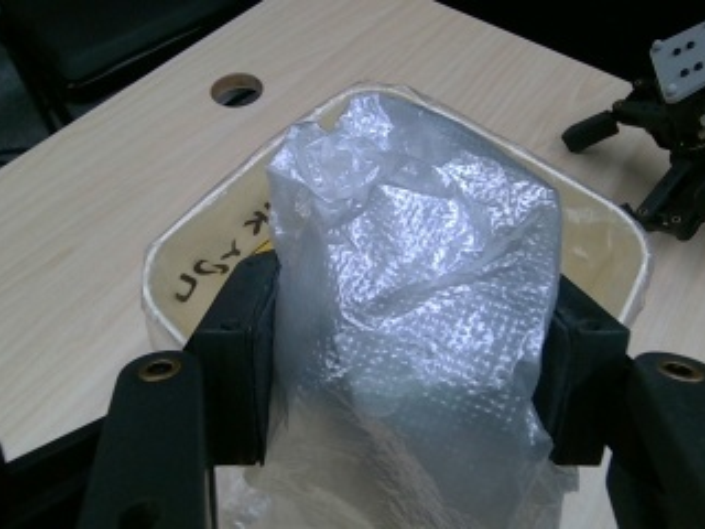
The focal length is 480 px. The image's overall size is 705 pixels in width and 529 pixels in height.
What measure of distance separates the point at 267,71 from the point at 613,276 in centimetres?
38.3

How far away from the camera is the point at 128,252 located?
353 millimetres

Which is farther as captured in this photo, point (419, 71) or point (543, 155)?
point (419, 71)

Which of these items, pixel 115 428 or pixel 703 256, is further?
pixel 703 256

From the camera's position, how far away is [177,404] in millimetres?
62

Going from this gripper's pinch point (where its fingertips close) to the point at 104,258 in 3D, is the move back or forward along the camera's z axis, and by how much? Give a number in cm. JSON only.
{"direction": "forward", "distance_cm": 23.5}

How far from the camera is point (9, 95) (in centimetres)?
135.2

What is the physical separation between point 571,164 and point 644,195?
63 millimetres

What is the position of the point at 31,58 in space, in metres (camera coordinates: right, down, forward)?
(-0.559, -0.360, 0.825)

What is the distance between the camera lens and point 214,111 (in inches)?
17.19

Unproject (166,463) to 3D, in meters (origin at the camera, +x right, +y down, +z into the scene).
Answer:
(-0.021, 0.022, 0.053)

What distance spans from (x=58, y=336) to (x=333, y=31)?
15.47 inches

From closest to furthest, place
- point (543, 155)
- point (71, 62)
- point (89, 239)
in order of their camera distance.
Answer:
1. point (89, 239)
2. point (543, 155)
3. point (71, 62)

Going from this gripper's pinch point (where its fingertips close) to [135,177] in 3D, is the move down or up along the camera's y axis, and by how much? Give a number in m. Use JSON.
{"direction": "up", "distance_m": 0.079}

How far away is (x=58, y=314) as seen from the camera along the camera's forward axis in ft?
1.065

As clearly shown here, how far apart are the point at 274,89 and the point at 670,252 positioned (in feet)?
1.204

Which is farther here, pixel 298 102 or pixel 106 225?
pixel 298 102

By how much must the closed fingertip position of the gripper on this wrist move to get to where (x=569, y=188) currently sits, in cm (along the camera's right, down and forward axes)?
(8.7, -4.1, 9.7)

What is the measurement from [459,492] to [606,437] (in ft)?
0.085

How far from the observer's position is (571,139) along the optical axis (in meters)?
0.411

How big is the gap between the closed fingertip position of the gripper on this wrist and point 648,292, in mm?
312

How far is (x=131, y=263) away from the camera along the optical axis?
13.68 inches

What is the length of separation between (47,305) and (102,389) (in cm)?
7.9

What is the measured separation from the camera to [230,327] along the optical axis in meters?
0.077

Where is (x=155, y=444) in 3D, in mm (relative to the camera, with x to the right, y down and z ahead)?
(-23, 21, 56)

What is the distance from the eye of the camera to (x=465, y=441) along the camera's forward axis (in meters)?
0.073

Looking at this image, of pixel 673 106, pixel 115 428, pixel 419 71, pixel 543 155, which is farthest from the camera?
pixel 419 71
